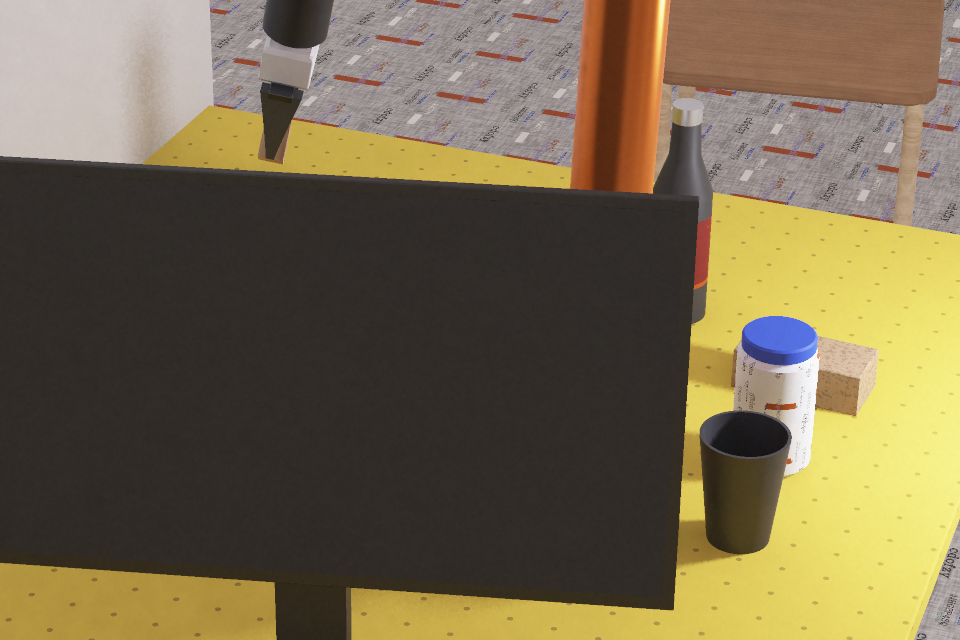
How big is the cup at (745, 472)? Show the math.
Real size ≈ 12.3 cm
Endpoints: (745, 411), (745, 553)
Size in the image = 553 - 411 = 142 px
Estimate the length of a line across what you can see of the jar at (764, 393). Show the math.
Real size ≈ 7.2 cm
Endpoints: (734, 391), (815, 399)
Size in the image = √((815 - 734)² + (399 - 391)²) = 81 px
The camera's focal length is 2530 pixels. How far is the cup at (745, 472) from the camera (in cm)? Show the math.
Distance = focal length × real size / size in the image = 2530 × 12.3 / 142 = 219.1 cm
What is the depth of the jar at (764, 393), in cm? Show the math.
Distance = focal length × real size / size in the image = 2530 × 7.2 / 81 = 224.9 cm
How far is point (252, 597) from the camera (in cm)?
213.5
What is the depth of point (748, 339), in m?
2.26
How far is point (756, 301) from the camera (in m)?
2.60
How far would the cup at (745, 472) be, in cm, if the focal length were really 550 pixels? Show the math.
Distance = focal length × real size / size in the image = 550 × 12.3 / 142 = 47.6 cm
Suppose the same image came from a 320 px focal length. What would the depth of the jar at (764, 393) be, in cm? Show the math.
Distance = focal length × real size / size in the image = 320 × 7.2 / 81 = 28.4 cm
